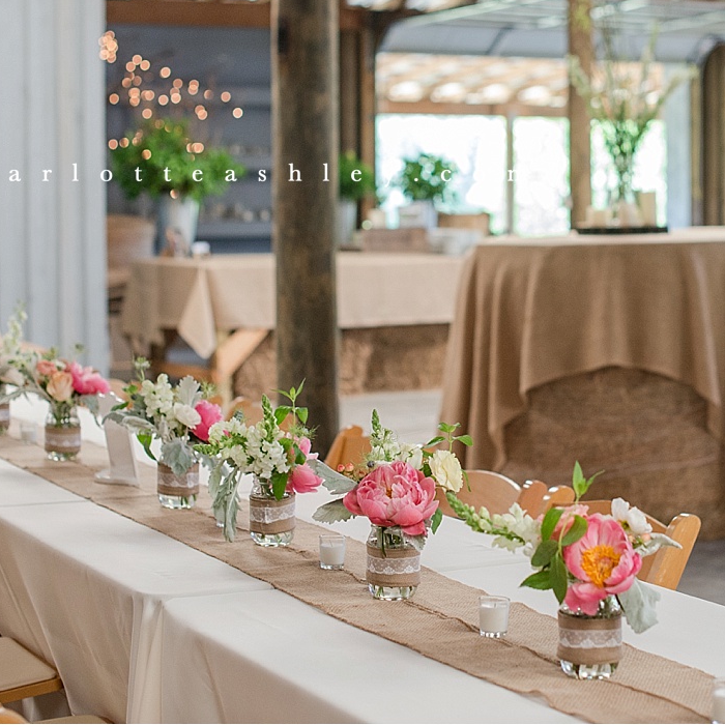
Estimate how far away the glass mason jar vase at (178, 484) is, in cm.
277.1
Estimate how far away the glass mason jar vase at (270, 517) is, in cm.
245.5
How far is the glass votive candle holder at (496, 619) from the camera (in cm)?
196.0
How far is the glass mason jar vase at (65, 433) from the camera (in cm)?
330.7
